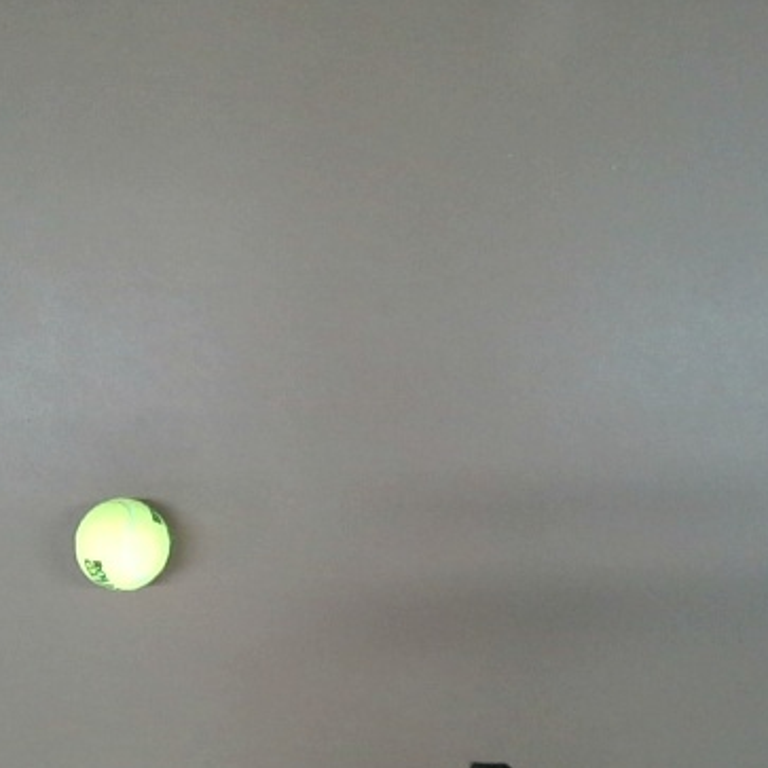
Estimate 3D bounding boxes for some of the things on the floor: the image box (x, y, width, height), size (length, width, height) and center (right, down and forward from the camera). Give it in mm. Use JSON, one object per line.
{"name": "yellow tennis ball", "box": [76, 497, 95, 93], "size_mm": [64, 63, 59], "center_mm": [-188, 114, 579]}

